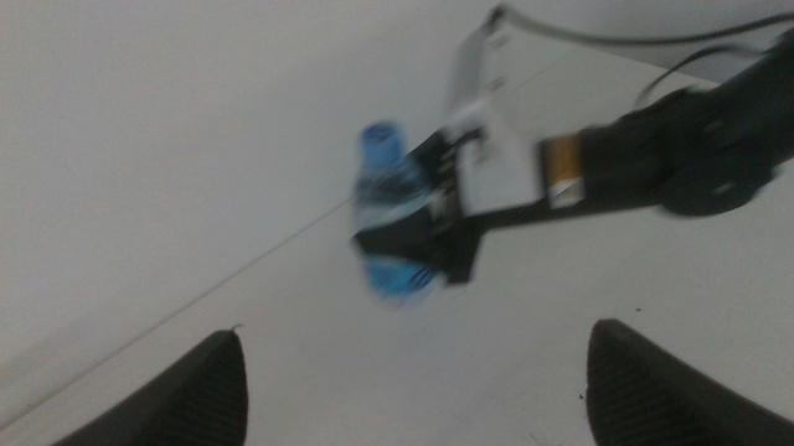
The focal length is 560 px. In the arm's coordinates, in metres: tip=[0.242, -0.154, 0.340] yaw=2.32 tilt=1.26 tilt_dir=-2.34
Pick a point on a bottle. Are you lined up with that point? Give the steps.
Bottle: pixel (387, 198)
Spot straight below the gripper: below the picture
Offset right in the picture ≈ -0.032 m
Offset up in the picture ≈ 0.232 m
Picture right, in the arm's axes = (cos(yaw), sin(yaw)) = (cos(2.32), sin(2.32)) = (-0.681, 0.732)
Picture up, in the arm's axes = (-sin(yaw), cos(yaw)) = (-0.732, -0.681)
Move = offset right * picture right + offset up * picture up = -0.032 * (-0.681, 0.732) + 0.232 * (-0.732, -0.681) = (-0.148, -0.181) m
Target = tip + move = (0.242, -0.154) + (-0.148, -0.181) = (0.094, -0.335) m
Length of the move = sqrt((-0.148)^2 + (-0.181)^2) = 0.234 m
Lined up (within 0.02 m)? 0.234 >= 0.02, so no
